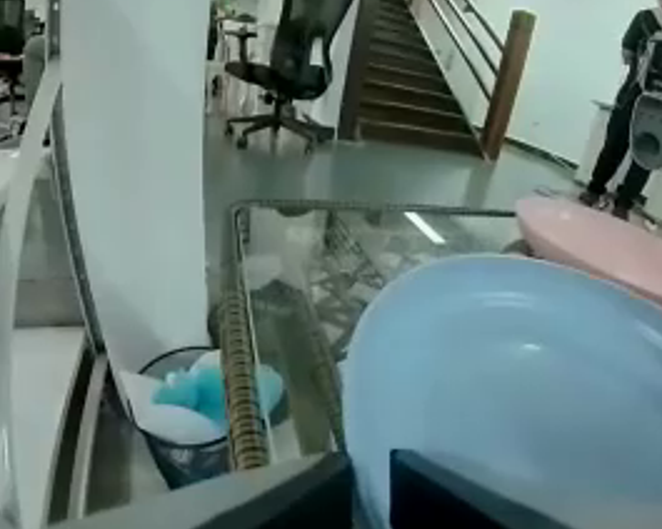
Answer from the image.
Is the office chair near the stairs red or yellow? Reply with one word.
Black
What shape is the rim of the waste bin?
Round
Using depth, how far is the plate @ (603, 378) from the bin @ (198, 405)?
Best guess: 597 millimetres.
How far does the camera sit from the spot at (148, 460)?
694 millimetres or so.
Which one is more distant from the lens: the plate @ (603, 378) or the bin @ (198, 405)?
The bin is further.
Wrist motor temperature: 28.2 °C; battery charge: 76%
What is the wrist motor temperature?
The wrist motor temperature is 28.2 °C.
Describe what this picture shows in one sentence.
A gripper is at a light blue plate over a glass-topped table with a woven edge, with a pink dish, a waste bin, a pillar, an office chair, a staircase and a person also in view.
